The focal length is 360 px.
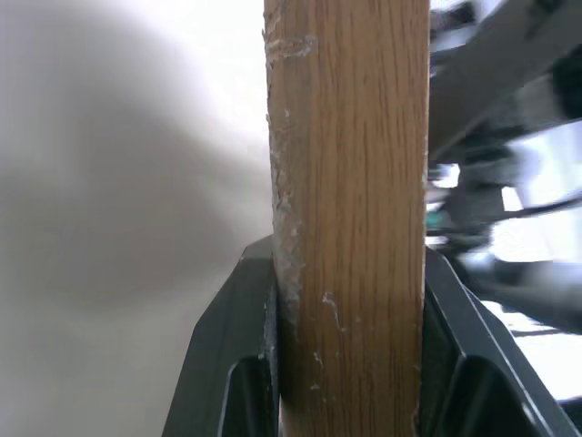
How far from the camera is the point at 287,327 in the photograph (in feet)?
0.213

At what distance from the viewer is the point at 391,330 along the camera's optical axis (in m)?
0.062

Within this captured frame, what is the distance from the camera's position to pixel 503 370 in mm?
55

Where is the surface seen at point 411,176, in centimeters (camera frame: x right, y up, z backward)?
(2.0, 0.7, -6.1)

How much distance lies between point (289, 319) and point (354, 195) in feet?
0.081

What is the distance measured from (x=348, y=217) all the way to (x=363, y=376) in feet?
0.094

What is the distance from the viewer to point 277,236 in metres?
0.066

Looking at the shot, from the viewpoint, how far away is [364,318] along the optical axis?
0.203 feet

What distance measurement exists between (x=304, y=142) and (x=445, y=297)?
1.44 inches

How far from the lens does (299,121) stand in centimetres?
6.1

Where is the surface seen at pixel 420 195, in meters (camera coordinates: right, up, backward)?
(0.022, 0.004, -0.061)

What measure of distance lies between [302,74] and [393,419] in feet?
0.206

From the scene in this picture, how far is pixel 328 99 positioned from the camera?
6.0 cm

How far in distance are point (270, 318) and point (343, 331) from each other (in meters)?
0.013

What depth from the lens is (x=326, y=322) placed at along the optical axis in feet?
0.204

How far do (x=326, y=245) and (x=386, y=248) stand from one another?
0.034 ft

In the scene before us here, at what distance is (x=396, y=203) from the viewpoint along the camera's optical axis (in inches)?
2.40

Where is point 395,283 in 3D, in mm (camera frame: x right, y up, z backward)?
(18, -11, -61)
